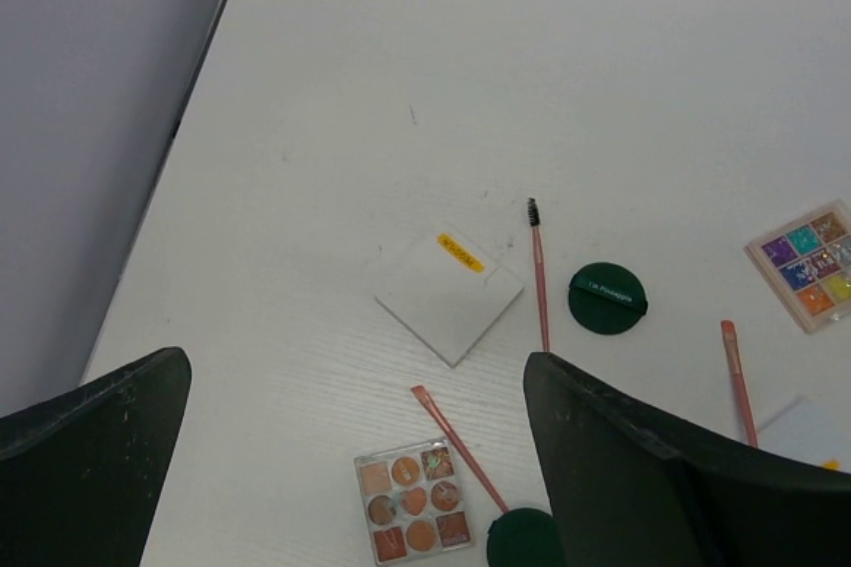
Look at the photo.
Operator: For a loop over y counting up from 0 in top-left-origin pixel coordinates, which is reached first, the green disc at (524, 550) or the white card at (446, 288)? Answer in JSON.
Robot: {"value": "the white card"}
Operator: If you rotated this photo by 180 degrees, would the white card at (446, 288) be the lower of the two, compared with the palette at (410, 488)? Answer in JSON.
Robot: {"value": "yes"}
